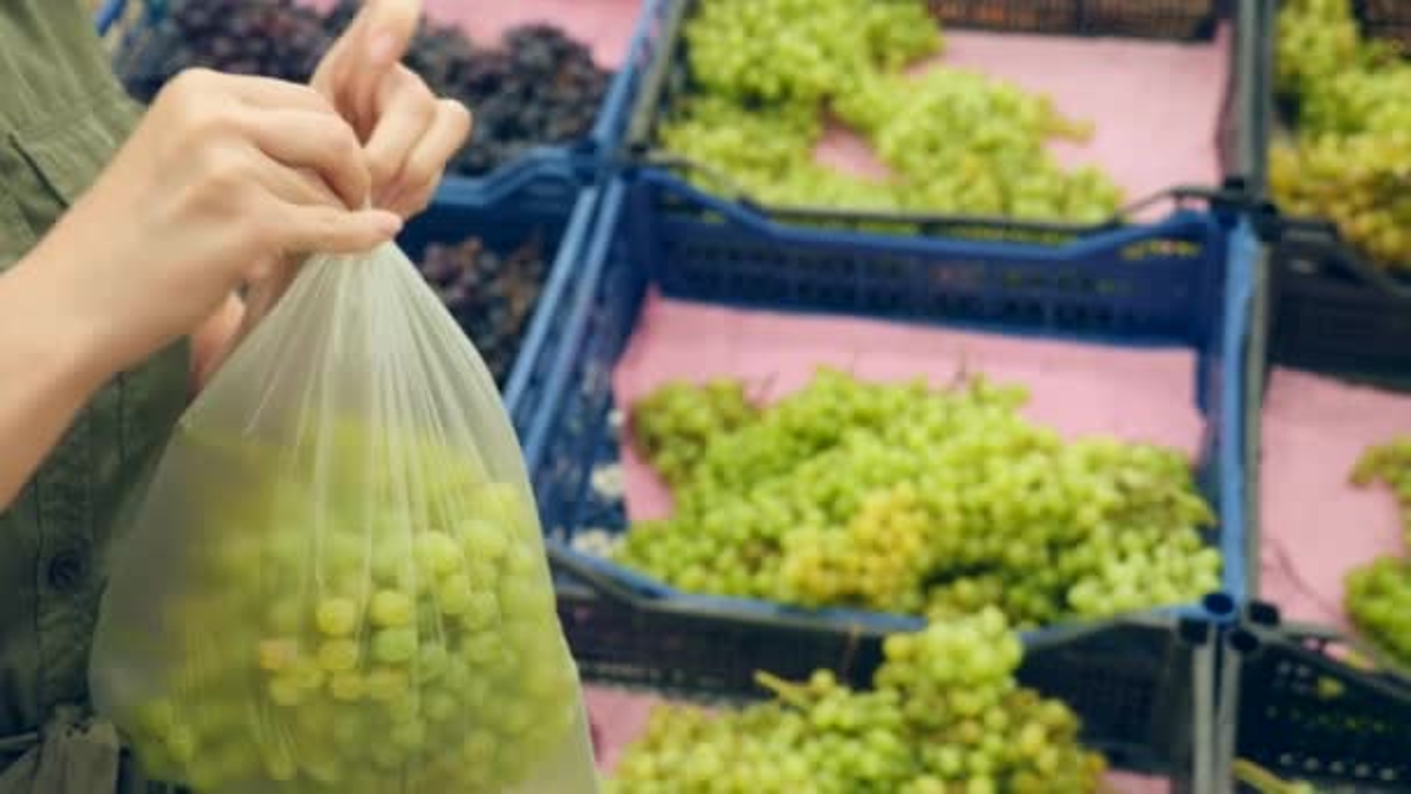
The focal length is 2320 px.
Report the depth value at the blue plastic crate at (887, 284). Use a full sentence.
Along the camera's viewing axis, the blue plastic crate at (887, 284) is 6 feet out.
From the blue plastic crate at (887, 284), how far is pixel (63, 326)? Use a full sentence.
The direct distance between the blue plastic crate at (887, 284) and pixel (63, 326) works out to 3 feet.
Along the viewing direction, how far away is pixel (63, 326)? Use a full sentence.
In this image, the depth of pixel (63, 326) is roughly 3 feet.
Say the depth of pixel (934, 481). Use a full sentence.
In this image, the depth of pixel (934, 481) is roughly 5 feet.
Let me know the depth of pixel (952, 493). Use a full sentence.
Pixel (952, 493) lies at roughly 5 feet from the camera.
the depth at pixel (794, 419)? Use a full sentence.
Seen from the camera, pixel (794, 419) lies at a depth of 5 feet.
